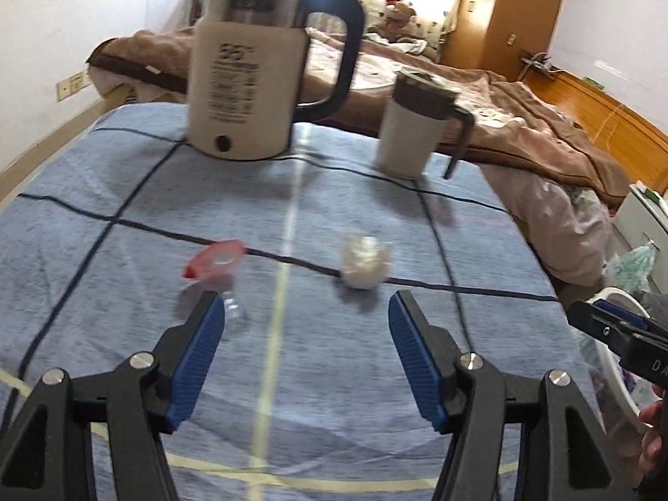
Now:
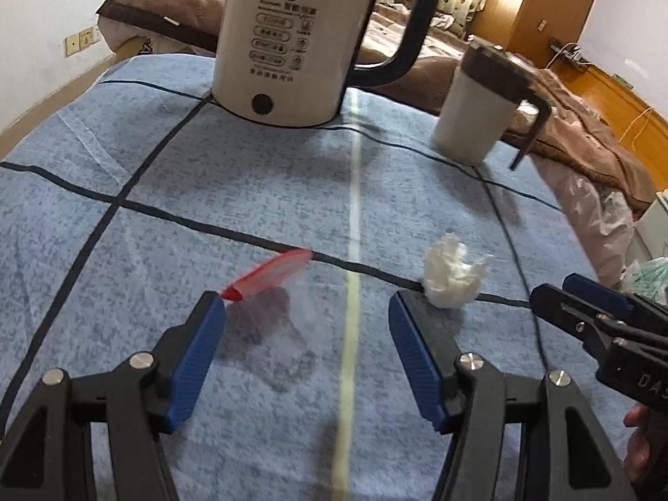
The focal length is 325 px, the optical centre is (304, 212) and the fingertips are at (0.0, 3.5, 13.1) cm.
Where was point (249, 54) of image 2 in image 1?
[209, 104]
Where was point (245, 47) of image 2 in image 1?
[206, 99]
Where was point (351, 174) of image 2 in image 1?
[291, 194]
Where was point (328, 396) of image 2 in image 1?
[259, 347]
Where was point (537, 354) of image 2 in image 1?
[460, 328]
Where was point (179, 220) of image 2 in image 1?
[158, 231]
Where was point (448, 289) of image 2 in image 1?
[357, 271]
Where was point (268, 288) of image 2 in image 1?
[218, 274]
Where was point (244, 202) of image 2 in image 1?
[206, 218]
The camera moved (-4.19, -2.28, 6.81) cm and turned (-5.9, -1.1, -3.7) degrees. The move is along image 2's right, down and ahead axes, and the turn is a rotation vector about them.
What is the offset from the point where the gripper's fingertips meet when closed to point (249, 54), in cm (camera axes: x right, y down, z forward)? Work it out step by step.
Match in image 1: (209, 104)
Lens distortion: too large to triangulate
Depth by eye ≈ 25.6 cm
Right of the camera ≈ -4.8 cm
Down from the camera ≈ -13.8 cm
Offset = (right, down, depth) - fingertips = (-4.8, -13.8, 25.6) - (0.0, 3.5, 13.1) = (-4.8, -17.3, 12.5) cm
Is that point where the fingertips would close? no
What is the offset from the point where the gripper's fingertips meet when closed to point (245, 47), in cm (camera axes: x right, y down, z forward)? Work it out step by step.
Match in image 1: (206, 99)
Lens distortion: too large to triangulate
Depth by eye ≈ 25.3 cm
Right of the camera ≈ -5.1 cm
Down from the camera ≈ -14.3 cm
Offset = (right, down, depth) - fingertips = (-5.1, -14.3, 25.3) - (0.0, 3.5, 13.1) = (-5.1, -17.8, 12.2) cm
Is that point where the fingertips would close? no
